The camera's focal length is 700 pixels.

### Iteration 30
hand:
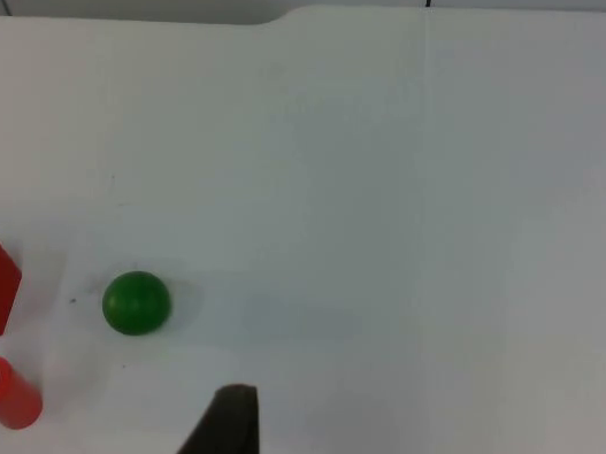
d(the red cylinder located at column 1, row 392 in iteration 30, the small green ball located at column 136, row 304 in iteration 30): 9.5 centimeters
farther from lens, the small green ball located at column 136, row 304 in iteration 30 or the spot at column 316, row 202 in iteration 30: The spot at column 316, row 202 in iteration 30

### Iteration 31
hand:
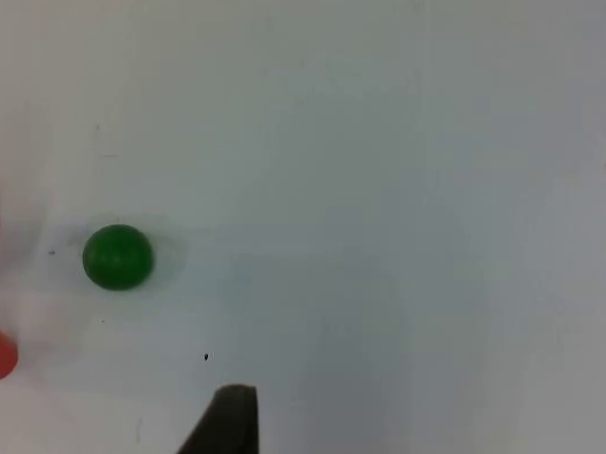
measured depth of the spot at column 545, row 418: 43.7 centimeters
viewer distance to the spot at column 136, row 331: 45.2 centimeters
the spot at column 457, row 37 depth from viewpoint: 59.6 centimeters
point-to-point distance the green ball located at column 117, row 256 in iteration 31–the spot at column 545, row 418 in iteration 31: 28.4 centimeters
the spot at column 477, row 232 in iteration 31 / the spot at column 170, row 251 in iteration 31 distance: 21.7 centimeters

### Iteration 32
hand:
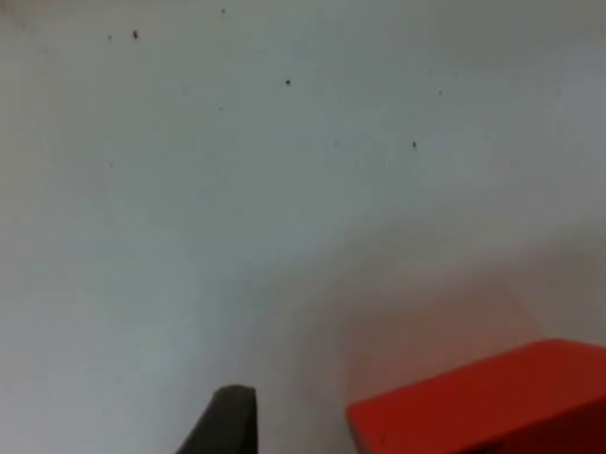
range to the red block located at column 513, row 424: 10.7 centimeters

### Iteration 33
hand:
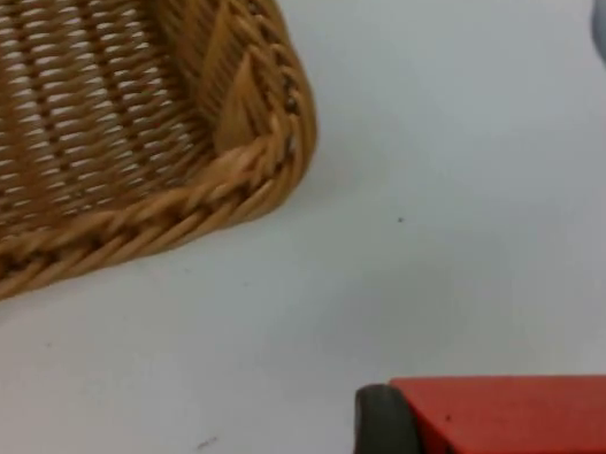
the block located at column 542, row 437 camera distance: 9.5 centimeters
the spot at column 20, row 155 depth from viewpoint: 38.5 centimeters
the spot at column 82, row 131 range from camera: 39.5 centimeters
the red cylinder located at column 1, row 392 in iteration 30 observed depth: 39.5 centimeters
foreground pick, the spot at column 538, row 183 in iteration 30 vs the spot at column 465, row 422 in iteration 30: The spot at column 465, row 422 in iteration 30

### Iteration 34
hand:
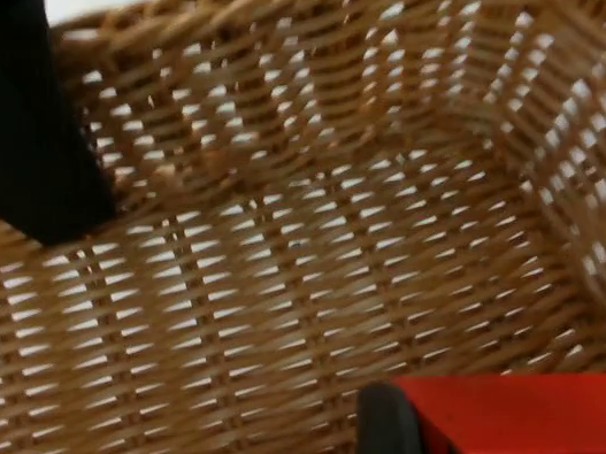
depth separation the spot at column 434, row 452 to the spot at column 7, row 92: 5.2 centimeters
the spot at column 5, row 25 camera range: 14.2 centimeters

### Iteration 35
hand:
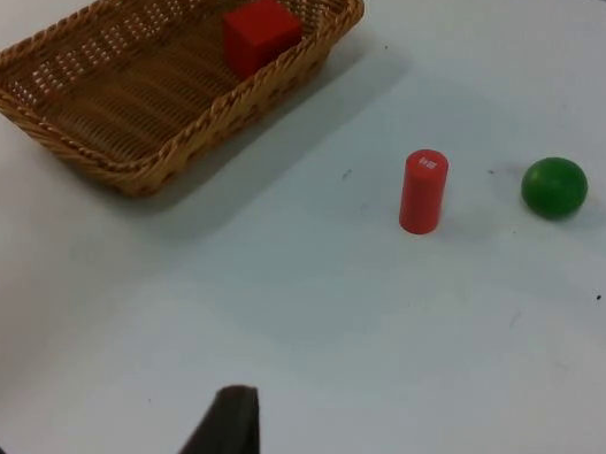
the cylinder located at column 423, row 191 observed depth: 47.8 centimeters
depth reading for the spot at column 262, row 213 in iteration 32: 15.3 centimeters
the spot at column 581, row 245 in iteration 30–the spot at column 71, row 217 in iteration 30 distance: 37.9 centimeters
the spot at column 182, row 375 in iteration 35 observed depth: 43.8 centimeters
